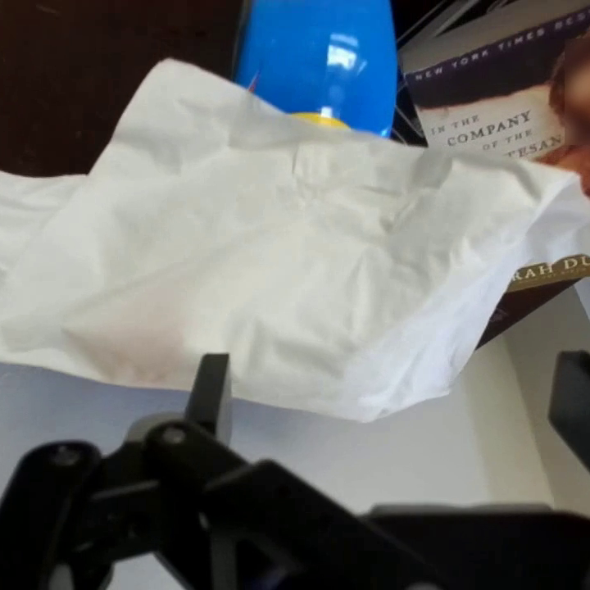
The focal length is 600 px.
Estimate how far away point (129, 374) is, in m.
0.170
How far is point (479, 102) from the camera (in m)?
0.338
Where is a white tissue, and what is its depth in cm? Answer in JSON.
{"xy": [262, 236], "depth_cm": 17.7}
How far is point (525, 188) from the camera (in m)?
0.168
